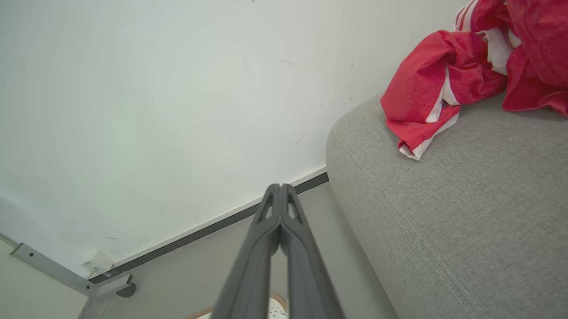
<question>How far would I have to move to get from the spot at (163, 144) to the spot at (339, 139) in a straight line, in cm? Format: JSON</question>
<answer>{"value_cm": 54.5}</answer>
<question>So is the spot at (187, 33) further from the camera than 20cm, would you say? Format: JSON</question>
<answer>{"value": true}</answer>
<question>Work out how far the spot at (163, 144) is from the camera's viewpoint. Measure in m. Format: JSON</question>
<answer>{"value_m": 0.671}</answer>
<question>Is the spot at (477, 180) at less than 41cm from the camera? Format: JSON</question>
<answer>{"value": true}</answer>
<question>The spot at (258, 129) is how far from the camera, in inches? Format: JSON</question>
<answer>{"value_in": 26.7}</answer>
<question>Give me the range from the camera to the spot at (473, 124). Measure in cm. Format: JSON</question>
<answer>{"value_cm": 23.4}</answer>
